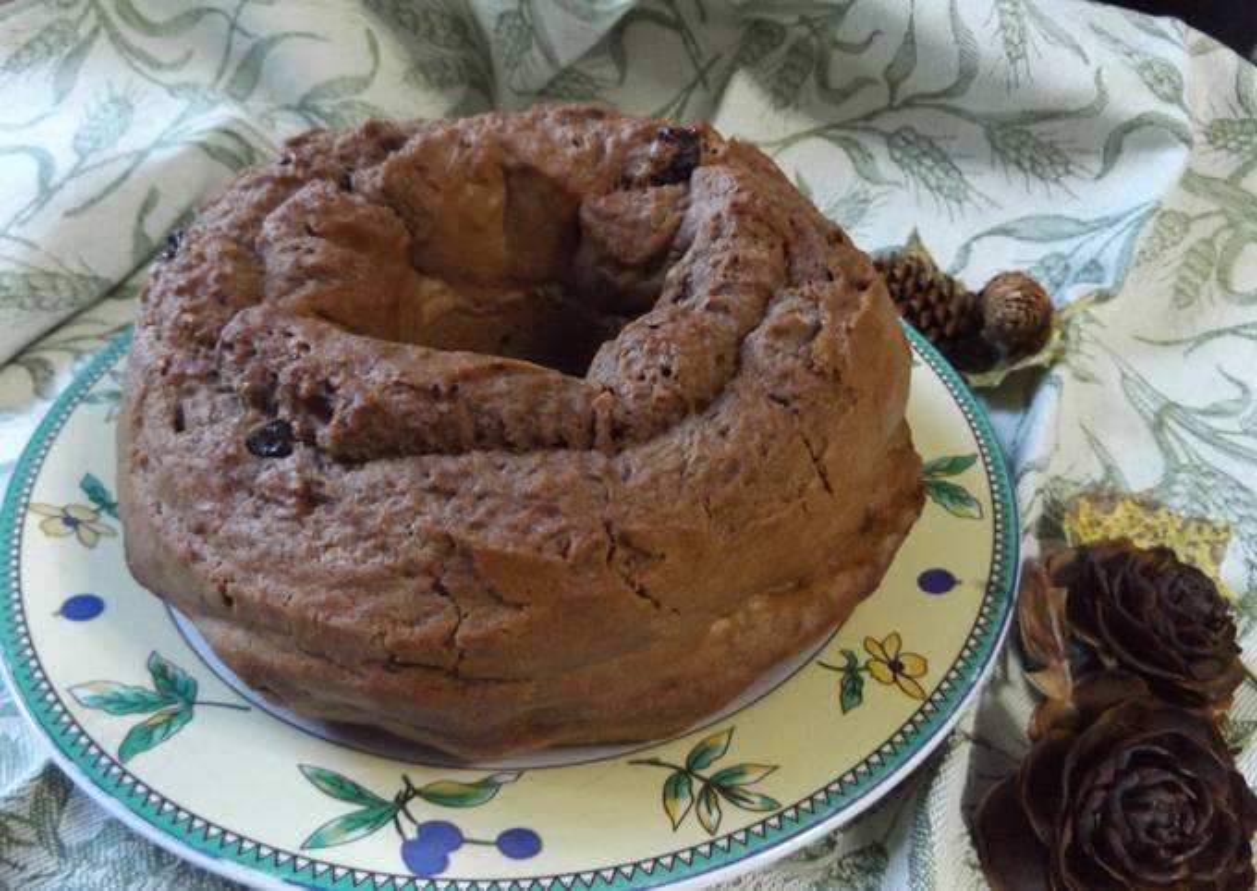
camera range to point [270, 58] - 76.7 cm.
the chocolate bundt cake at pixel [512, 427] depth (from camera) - 49.7 cm.
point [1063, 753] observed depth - 51.1 cm.
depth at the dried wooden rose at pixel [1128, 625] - 53.9 cm.
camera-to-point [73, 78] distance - 75.6 cm.
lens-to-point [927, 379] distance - 61.3 cm.
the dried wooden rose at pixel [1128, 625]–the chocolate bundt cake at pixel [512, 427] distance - 18.1 cm.
